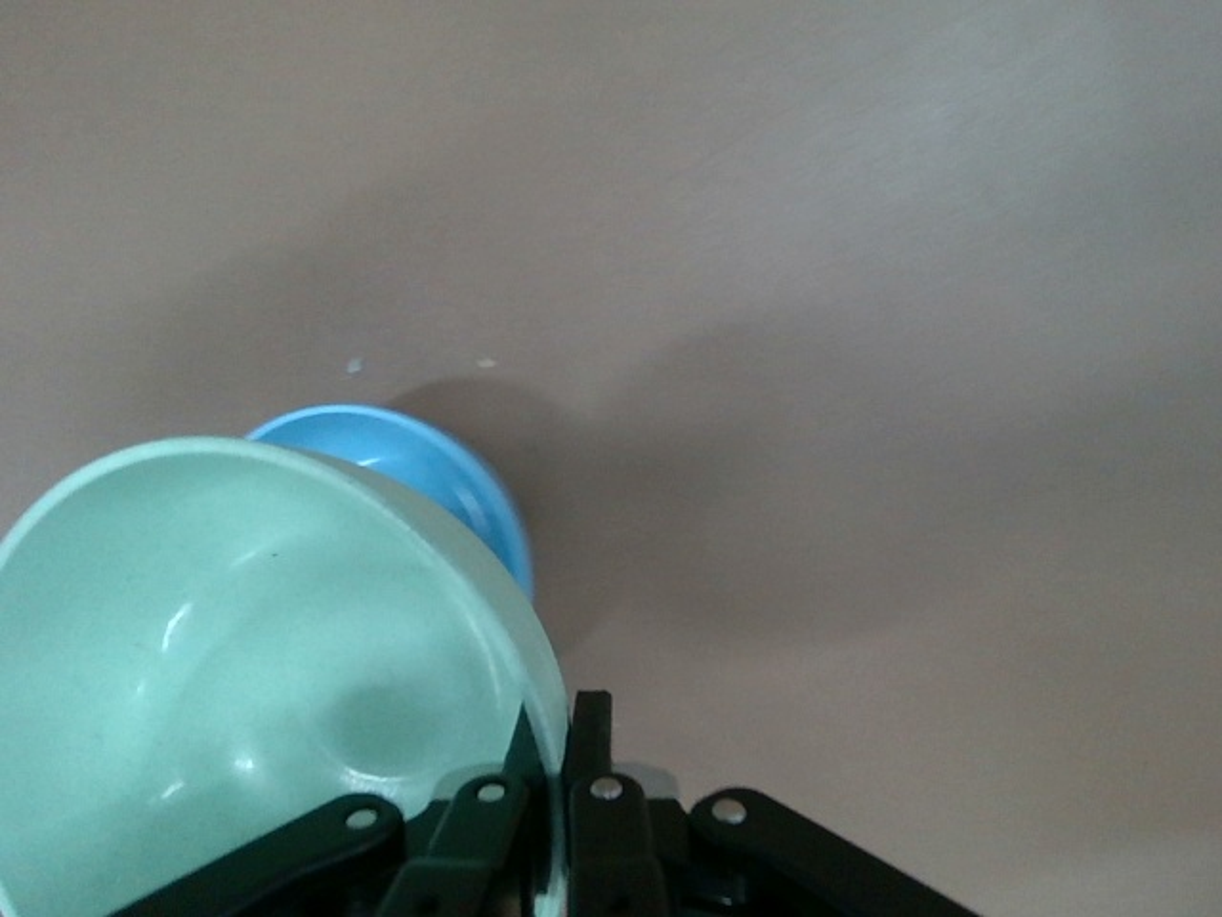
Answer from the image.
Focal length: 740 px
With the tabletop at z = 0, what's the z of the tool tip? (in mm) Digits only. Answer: 145
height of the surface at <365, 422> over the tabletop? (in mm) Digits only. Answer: 46
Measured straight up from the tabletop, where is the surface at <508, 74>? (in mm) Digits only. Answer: 0
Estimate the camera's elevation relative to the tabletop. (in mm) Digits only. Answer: 292
